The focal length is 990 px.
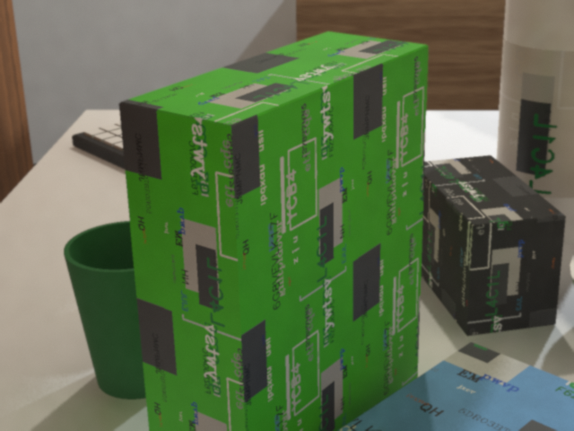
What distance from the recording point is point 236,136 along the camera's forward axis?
405 millimetres

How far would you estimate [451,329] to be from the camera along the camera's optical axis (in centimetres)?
66.4

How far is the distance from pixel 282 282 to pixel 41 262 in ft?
1.216

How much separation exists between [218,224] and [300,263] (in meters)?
0.058

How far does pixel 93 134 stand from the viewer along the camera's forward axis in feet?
3.328

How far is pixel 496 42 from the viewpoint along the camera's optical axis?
269.8 centimetres

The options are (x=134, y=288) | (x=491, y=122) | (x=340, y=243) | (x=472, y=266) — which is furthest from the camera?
(x=491, y=122)

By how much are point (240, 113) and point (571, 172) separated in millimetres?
416

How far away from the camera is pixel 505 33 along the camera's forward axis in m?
0.761

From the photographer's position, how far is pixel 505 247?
2.082 ft

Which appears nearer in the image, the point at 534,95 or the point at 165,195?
the point at 165,195

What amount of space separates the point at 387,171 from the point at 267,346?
117mm

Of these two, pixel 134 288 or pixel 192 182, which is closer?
pixel 192 182

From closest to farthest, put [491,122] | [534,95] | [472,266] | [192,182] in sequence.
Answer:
[192,182]
[472,266]
[534,95]
[491,122]

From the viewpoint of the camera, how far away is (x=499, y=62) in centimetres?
271.8

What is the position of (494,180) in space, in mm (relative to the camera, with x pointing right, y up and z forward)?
(145, 25, 695)

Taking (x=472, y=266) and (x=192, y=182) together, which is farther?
(x=472, y=266)

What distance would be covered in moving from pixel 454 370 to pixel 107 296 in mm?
198

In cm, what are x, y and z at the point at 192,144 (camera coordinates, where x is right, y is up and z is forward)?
(-4.0, 3.0, 41.8)

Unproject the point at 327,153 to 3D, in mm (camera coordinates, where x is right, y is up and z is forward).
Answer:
(19, 29, 464)

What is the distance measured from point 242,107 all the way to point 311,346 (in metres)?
0.133

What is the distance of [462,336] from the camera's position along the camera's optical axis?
65.6 centimetres

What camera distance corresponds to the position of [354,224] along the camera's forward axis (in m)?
0.499
